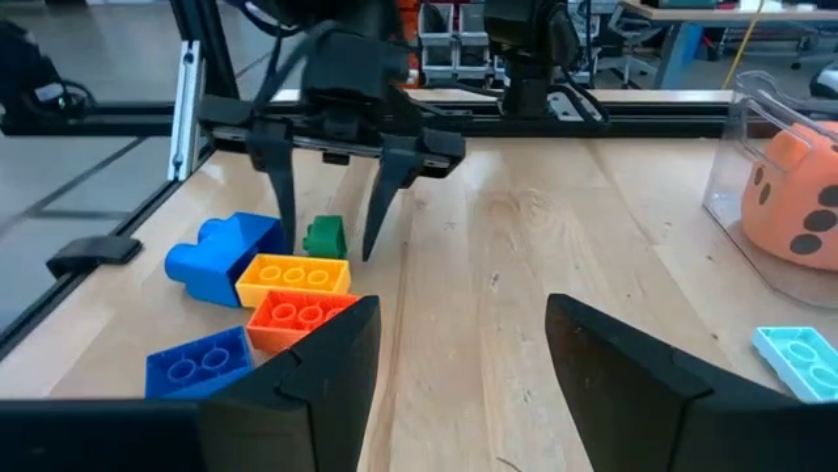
shift to point the fingers at the light-blue plastic brick at (792, 346) = right by 20 centimeters, down by 8 centimeters
the orange dotted die at (790, 198) left-right offset from the jaws = right by 24 centimeters
the light-blue plastic brick at (792, 346) approach depth from fingertips = 10 centimeters
the orange dotted die at (790, 198) distance along gripper axis = 18 centimeters
